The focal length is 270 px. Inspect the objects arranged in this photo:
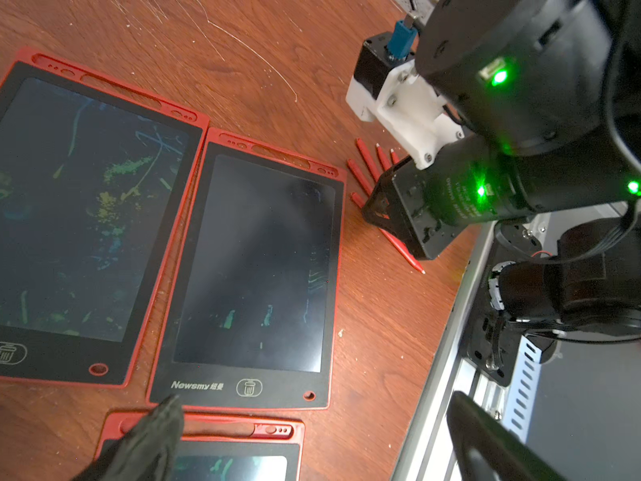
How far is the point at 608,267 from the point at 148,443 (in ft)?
1.053

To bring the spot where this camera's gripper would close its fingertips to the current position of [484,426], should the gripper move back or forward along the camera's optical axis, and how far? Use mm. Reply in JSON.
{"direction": "back", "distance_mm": 19}

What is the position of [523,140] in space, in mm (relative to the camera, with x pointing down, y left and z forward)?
(-43, -94, 127)

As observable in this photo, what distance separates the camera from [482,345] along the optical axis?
0.976 ft

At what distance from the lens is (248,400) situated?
0.212 m

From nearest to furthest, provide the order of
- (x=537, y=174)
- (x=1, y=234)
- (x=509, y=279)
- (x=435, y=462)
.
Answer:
(x=537, y=174) → (x=1, y=234) → (x=435, y=462) → (x=509, y=279)

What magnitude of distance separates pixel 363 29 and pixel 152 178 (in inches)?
12.58

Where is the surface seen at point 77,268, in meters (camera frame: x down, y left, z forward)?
(0.019, 0.176, 0.193)

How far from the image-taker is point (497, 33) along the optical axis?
96 millimetres

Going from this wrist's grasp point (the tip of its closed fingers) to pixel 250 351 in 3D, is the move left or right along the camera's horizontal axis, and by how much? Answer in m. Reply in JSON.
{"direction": "left", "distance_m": 0.057}

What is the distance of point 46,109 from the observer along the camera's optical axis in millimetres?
210

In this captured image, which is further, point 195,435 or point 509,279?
point 509,279

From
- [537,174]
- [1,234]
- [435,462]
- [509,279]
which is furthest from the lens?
[509,279]

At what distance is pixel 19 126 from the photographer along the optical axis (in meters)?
0.201

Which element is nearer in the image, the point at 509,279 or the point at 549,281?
the point at 549,281

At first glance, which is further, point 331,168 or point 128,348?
point 331,168

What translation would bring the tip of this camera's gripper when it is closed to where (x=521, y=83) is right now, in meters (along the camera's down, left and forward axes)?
(-0.110, -0.079, 0.012)

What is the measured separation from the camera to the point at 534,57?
0.100 metres

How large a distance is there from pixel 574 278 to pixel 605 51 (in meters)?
0.210

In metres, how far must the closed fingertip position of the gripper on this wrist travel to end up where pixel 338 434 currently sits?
0.174

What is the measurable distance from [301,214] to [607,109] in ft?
0.678

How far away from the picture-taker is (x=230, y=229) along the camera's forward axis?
9.36 inches

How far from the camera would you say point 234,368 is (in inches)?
8.40

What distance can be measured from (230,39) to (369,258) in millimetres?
259

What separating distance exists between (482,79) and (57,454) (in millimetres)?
305

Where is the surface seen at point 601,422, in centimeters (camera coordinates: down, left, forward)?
(22.1, -36.6, 34.7)

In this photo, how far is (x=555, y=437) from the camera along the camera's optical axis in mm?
314
